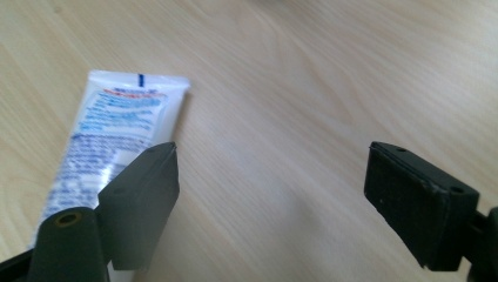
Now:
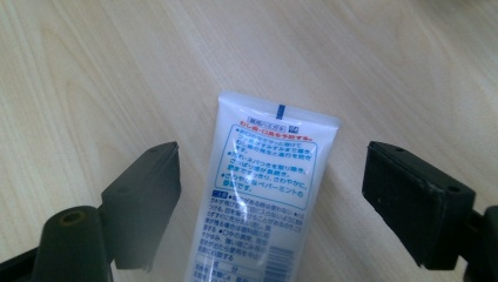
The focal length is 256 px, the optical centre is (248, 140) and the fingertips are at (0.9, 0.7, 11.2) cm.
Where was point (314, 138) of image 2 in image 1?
[167, 93]
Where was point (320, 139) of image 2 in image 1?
[171, 93]
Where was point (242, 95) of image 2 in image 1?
[109, 72]
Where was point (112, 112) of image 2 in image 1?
out of view
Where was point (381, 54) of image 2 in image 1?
[225, 34]
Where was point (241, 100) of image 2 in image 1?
[108, 76]
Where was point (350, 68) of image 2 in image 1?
[202, 46]
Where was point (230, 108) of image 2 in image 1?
[98, 83]
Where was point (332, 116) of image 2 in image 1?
[183, 77]
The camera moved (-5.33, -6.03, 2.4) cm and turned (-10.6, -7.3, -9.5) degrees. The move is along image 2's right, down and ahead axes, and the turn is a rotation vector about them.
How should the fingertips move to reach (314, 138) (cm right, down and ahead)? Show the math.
In image 1: (167, 93)
Lens distortion: small
With the camera's turn undone = (167, 93) rotated by (10.6, 7.3, 9.5) degrees = (211, 33)
Parallax in y = 33 - 138 = -105 px
Pixels from centre = 33 - 140 = -107 px
Depth = (focal length * move down - pixels from centre * move ahead) / parallax = (256 * (-6.03) - (-107) * 2.4) / (-105) = (-1543.68 - (-256.8)) / (-105) = -1286.88 / (-105) = 12.3 cm
Right of the camera = (x - centre x) * depth / focal length = (314 - 248) * 12.3 / 256 = 3.2 cm
Down from the camera = (y - centre y) * depth / focal length = (138 - 140) * 12.3 / 256 = -0.1 cm
Offset = (right, down, depth) - fingertips = (3.2, -0.1, 12.3) - (0.9, 0.7, 11.2) = (2.3, -0.8, 1.1) cm
Between the fingers? maybe
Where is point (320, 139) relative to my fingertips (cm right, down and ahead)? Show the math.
In image 1: (171, 93)
Lens distortion: small
With the camera's turn undone = (171, 93) rotated by (10.6, 7.3, 9.5) degrees = (215, 34)
Parallax in x = 215 - 320 = -105 px
Pixels from centre = 215 - 248 = -33 px
Depth = (focal length * move right - pixels from centre * move ahead) / parallax = (256 * (-5.33) - (-33) * 2.4) / (-105) = (-1364.48 - (-79.2)) / (-105) = -1285.28 / (-105) = 12.2 cm
Right of the camera = (x - centre x) * depth / focal length = (320 - 248) * 12.2 / 256 = 3.4 cm
Down from the camera = (y - centre y) * depth / focal length = (139 - 140) * 12.2 / 256 = 0.0 cm
Offset = (right, down, depth) - fingertips = (3.4, 0.0, 12.2) - (0.9, 0.7, 11.2) = (2.5, -0.7, 1.0) cm
Between the fingers? maybe
